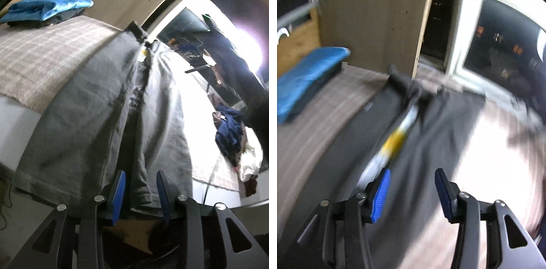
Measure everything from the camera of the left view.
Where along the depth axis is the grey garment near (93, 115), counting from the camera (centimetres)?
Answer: 17.8 centimetres.
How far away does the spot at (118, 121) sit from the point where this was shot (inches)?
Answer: 7.6 inches.
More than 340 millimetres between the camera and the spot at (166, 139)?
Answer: Nope.
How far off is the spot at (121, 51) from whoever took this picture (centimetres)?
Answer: 30.2 centimetres.
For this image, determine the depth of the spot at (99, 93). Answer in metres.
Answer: 0.201 metres.
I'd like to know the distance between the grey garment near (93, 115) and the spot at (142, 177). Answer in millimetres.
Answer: 110 millimetres.
